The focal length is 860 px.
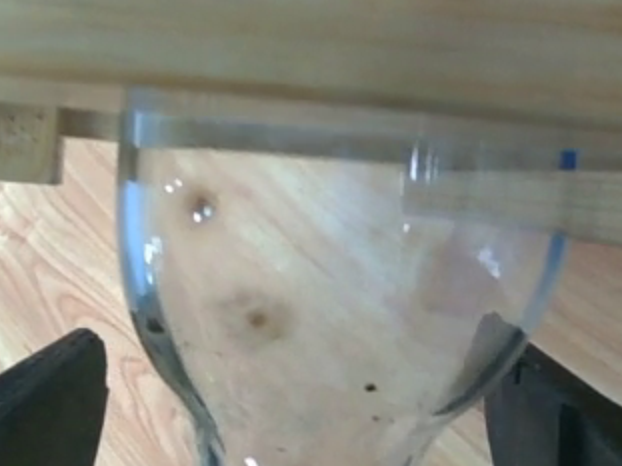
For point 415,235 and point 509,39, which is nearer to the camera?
point 509,39

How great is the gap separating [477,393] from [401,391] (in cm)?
1.2

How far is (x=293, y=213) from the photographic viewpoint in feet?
0.30

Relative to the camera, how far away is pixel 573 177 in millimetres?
102

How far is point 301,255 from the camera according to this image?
3.67 inches

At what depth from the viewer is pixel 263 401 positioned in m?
0.10

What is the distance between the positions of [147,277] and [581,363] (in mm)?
167

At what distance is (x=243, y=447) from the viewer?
0.10 meters

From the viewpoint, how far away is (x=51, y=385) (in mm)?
117

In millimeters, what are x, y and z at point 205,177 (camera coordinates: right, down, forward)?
(-11, -6, 90)

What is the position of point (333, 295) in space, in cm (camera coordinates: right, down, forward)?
(0.3, 0.7, 9.5)

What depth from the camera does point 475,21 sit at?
41 mm

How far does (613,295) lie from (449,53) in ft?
0.67

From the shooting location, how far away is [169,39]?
3.8 cm

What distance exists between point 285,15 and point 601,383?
21.5 centimetres

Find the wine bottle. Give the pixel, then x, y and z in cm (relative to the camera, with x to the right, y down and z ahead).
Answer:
(329, 307), at (0.2, 0.8, 9.5)

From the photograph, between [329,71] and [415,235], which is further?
[415,235]
